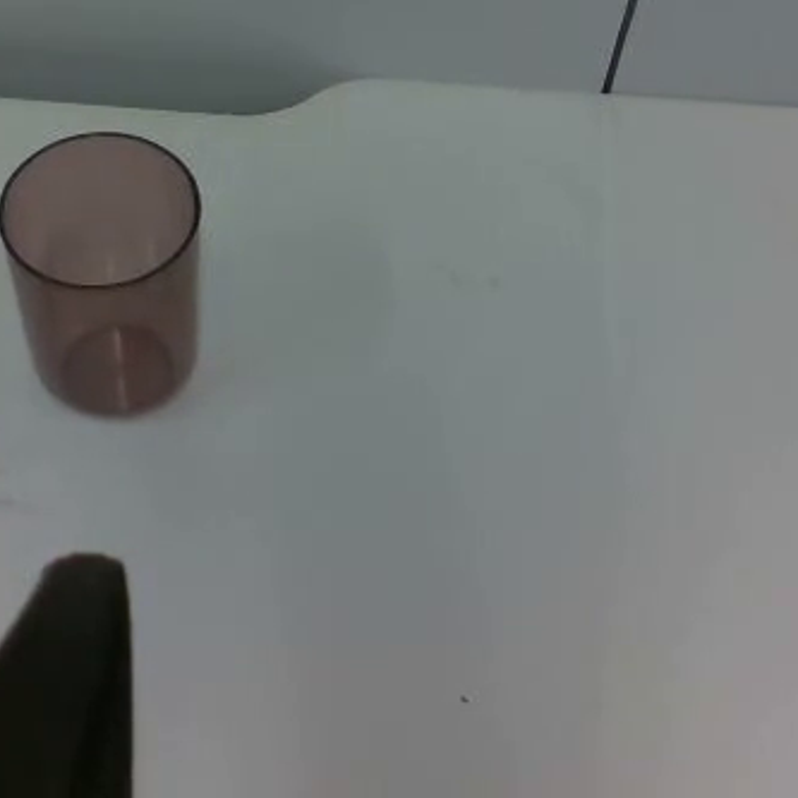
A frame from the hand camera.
> Could you tell me the width of the cup, in millimeters? Digits only.
62
> Looking at this photo, what's the depth of the cup, in millimeters? Digits only.
540
> length the cup please
I need it in millimeters. Digits only.
108
